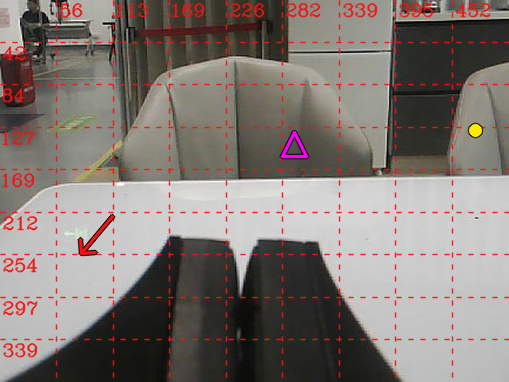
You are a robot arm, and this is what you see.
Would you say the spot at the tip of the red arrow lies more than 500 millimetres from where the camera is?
Yes.
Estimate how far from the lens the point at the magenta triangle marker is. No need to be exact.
It's 1178 millimetres away.
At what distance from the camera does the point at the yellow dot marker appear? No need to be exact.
1048 millimetres or so.
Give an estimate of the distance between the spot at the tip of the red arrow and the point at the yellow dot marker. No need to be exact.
About 729 millimetres apart.
